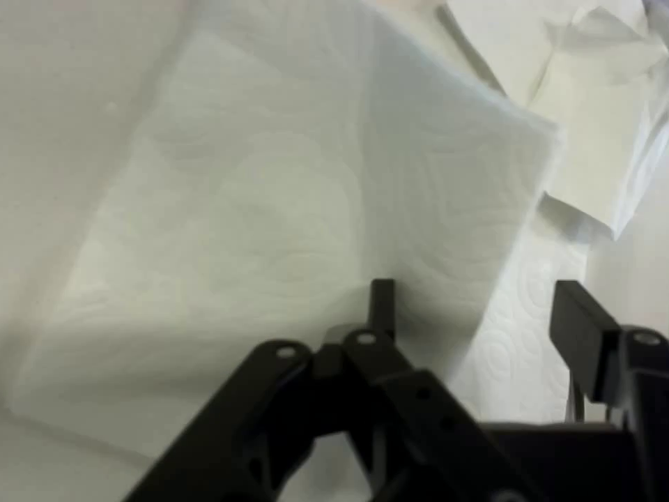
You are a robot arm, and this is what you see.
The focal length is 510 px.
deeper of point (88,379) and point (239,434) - point (88,379)
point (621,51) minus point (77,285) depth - 4 cm
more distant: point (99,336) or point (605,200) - point (605,200)
